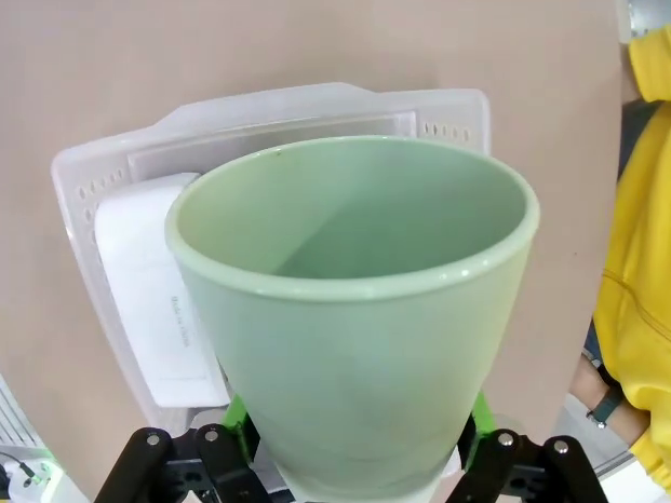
Input: what is distance of pixel 547,312 to the camera
No need to be exact. Reply in plain English.
Output: Depth: 33 centimeters.
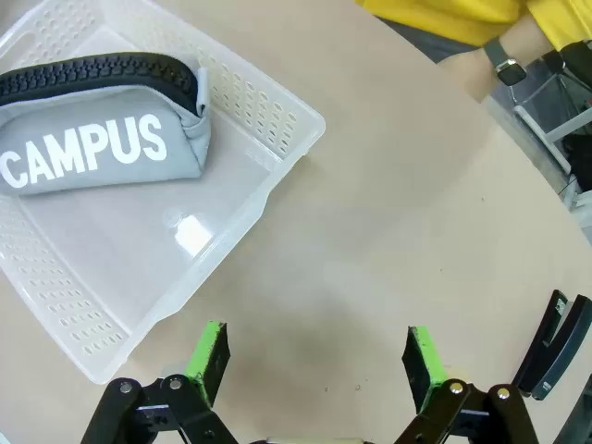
Input: what is distance of pixel 44,100 to the camera
No need to be exact. Reply in plain English.
Output: Depth: 15 centimeters.
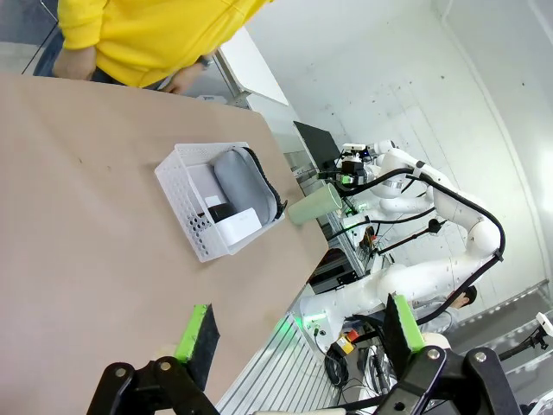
Input: what is distance of pixel 289,48 to the camera
No need to be exact. Reply in plain English.
Output: Depth: 252 centimeters.
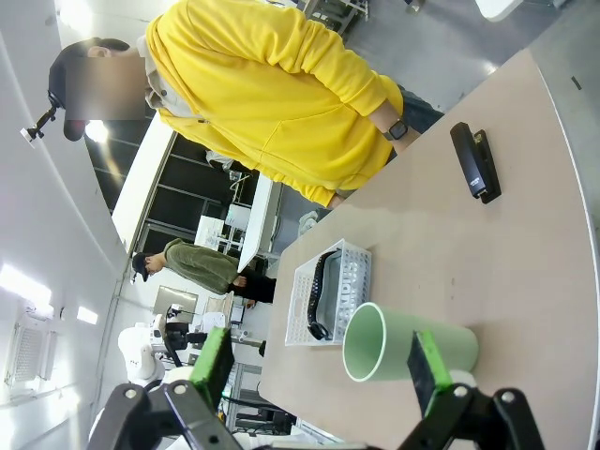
Input: what is distance of pixel 30,102 to the camera
No need to be exact. Reply in plain English.
Output: Depth: 166 centimeters.
